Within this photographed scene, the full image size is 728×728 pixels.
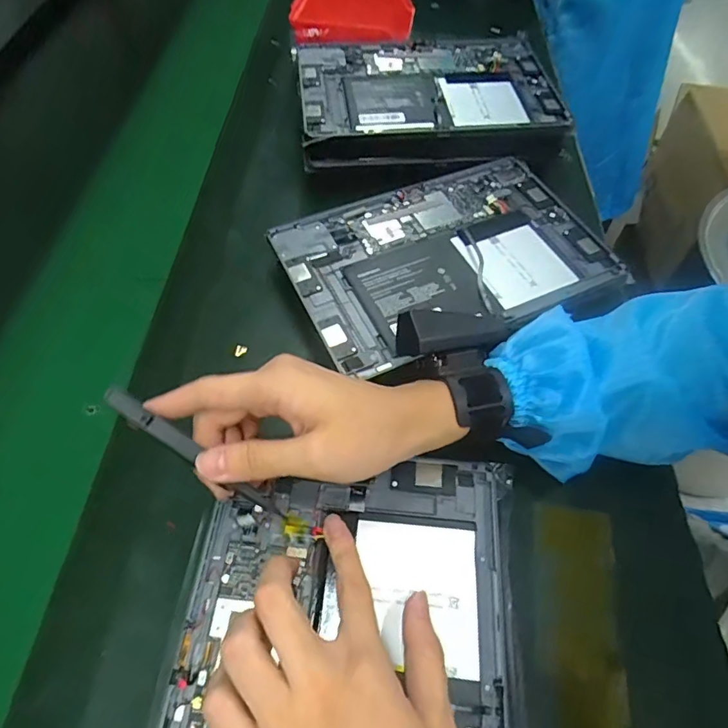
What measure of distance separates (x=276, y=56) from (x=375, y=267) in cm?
40.8

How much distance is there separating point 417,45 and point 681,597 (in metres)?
0.581

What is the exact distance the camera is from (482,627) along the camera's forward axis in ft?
0.853

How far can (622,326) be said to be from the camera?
31.7 cm

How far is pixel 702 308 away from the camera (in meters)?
0.324

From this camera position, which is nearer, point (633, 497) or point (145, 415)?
point (145, 415)

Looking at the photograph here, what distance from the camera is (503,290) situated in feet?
1.277

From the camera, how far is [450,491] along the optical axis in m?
0.302

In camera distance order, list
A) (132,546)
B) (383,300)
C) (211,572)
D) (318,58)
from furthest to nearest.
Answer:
(318,58) > (383,300) > (132,546) > (211,572)

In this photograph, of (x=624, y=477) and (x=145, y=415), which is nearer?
(x=145, y=415)

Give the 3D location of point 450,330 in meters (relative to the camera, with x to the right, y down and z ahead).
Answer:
(0.056, -0.021, 0.315)

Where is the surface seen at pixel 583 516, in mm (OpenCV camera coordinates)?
(145, 100, 323)

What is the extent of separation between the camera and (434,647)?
237mm

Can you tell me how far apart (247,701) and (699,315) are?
0.337 meters

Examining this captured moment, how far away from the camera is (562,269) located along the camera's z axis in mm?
400

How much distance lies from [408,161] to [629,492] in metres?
0.347

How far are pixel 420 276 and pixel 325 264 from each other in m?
0.078

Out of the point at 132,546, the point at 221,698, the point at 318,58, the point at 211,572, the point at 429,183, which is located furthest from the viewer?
the point at 318,58

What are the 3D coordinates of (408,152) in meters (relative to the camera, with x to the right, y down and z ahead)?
(0.042, -0.203, 0.469)

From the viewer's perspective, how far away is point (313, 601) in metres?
0.267

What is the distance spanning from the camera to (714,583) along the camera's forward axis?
36.8cm

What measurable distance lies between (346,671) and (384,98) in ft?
1.603
